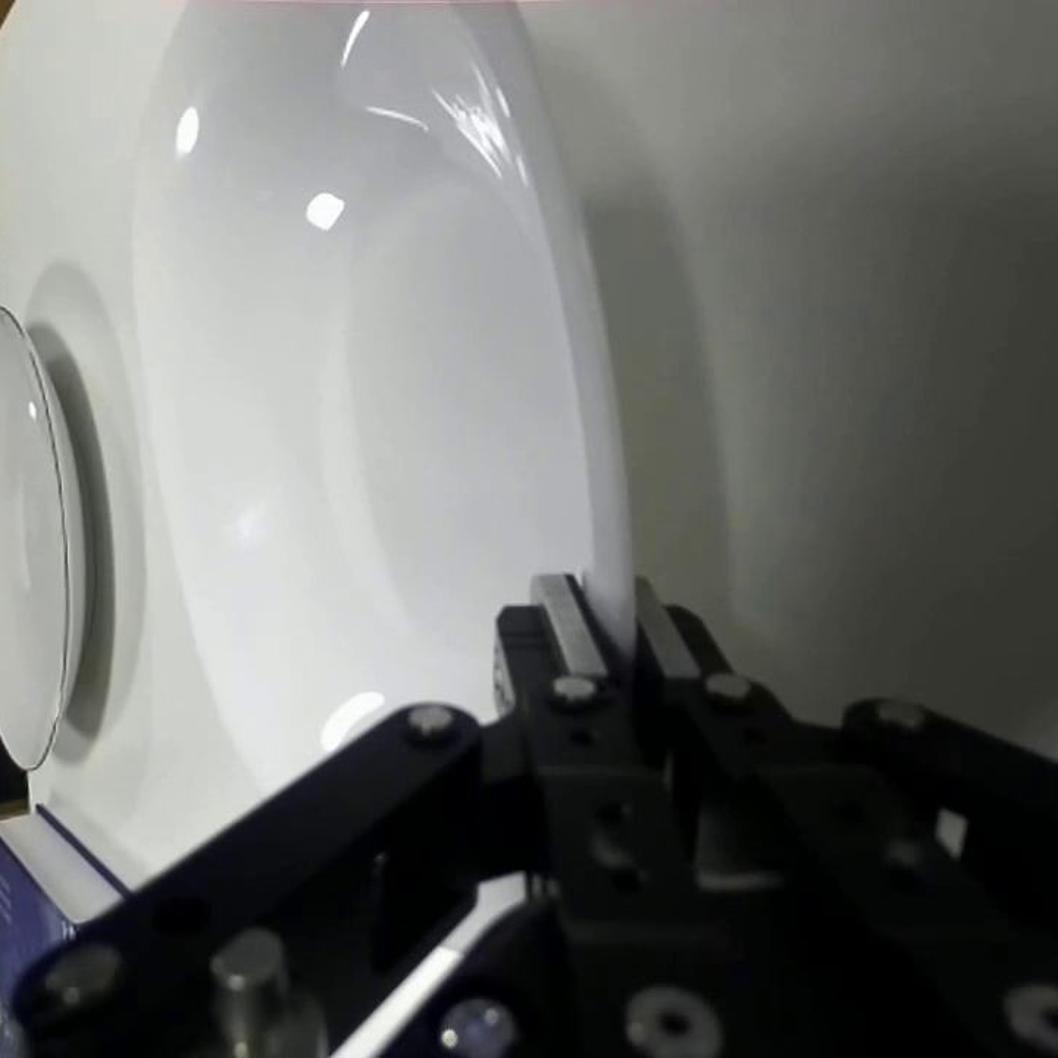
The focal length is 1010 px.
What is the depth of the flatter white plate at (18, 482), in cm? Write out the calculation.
Real span ≈ 24.1 cm
Edge pixels: (9, 314), (37, 764)
Apparent span = √((37 − 9)² + (764 − 314)²) = 451 px
Distance = focal length × real span / apparent span = 1010 × 24.1 / 451 = 54.0 cm
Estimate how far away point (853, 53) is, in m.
0.16
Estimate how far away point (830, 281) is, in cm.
16.1
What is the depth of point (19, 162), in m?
0.59
